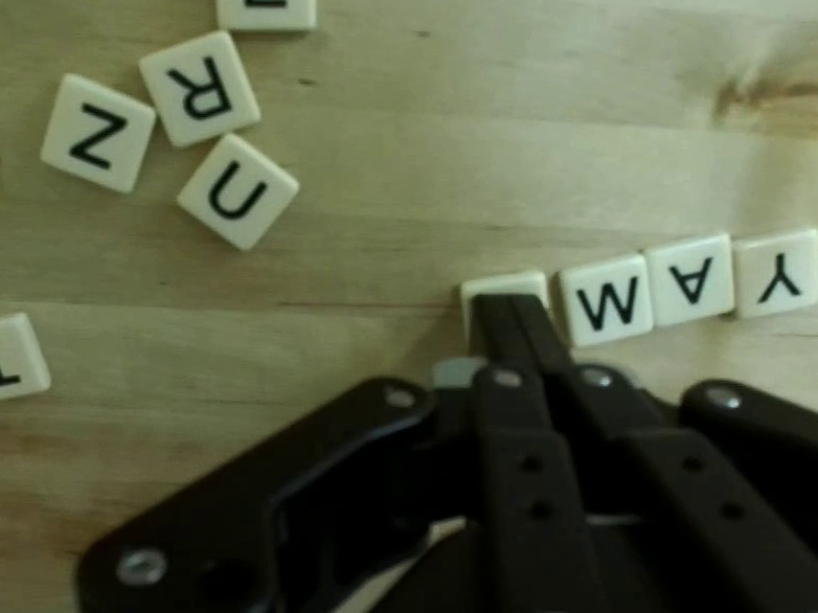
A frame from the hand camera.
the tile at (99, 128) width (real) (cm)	2
